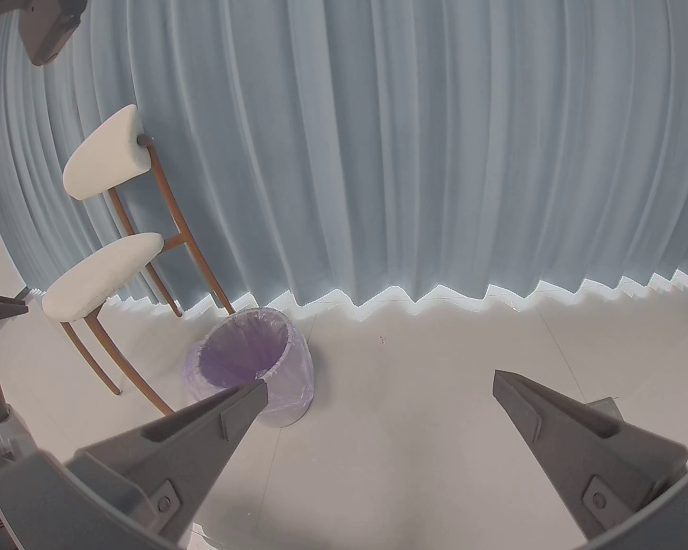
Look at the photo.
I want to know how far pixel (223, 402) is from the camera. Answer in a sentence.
It's 7.2 cm away.

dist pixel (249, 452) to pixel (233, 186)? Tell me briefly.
Close to 74.2 cm.

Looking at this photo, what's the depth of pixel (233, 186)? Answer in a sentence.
It's about 71.6 cm away.

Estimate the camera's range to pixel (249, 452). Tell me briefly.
Close to 53.5 cm.

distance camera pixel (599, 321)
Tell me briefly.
57.8 cm or so.

